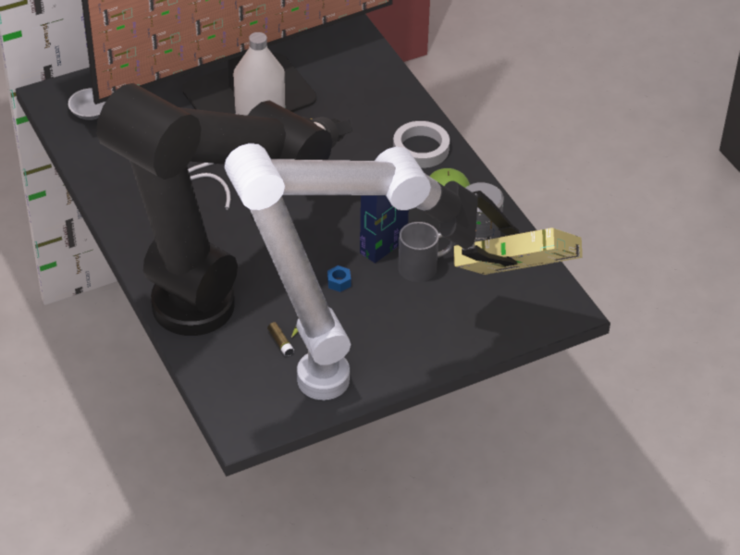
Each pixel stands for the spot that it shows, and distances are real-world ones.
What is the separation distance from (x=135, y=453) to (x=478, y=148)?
46.08 inches

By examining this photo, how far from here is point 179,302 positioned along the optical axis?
3.045 meters

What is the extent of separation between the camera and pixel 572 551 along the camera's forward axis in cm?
349.8

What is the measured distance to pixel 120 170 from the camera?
131.39 inches

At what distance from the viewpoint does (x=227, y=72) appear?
352.0 cm

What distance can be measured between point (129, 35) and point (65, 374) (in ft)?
2.819

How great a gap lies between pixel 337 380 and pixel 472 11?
1.927 metres

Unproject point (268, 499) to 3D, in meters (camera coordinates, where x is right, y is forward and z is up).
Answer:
(-0.198, 3.573, -0.433)

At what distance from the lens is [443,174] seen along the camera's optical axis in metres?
3.233

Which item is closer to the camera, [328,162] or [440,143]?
[328,162]

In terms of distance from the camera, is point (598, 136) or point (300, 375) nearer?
point (300, 375)

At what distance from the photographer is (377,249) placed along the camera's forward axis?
3.164m

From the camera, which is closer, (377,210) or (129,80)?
(377,210)

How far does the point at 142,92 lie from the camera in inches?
107.82

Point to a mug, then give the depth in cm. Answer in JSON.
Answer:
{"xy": [420, 252], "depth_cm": 310.2}

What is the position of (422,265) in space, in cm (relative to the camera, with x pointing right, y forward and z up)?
(8.9, 312.7, 2.0)

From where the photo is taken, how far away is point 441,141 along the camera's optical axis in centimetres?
338.6

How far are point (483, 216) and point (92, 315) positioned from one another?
111.4 cm
